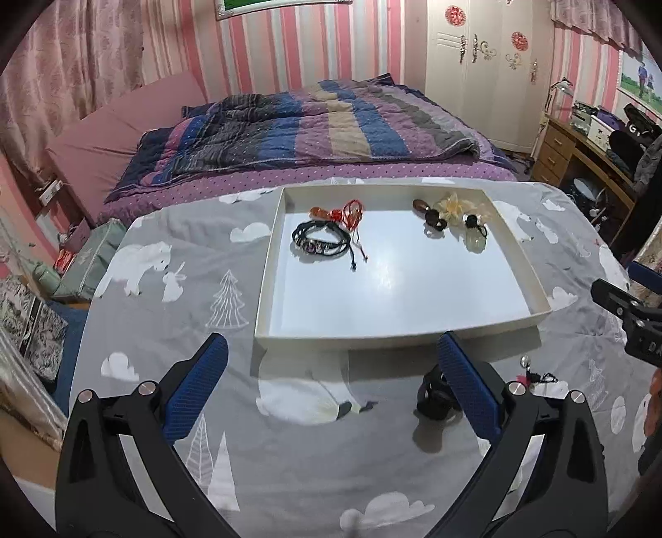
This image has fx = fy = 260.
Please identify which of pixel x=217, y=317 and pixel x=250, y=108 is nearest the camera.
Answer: pixel x=217, y=317
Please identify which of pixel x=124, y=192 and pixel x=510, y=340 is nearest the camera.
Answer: pixel x=510, y=340
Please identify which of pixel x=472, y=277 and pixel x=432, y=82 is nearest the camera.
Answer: pixel x=472, y=277
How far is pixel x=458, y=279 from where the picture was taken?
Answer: about 28.8cm
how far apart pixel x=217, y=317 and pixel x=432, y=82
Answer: about 244.2cm
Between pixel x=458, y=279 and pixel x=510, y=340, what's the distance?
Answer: about 10.2cm
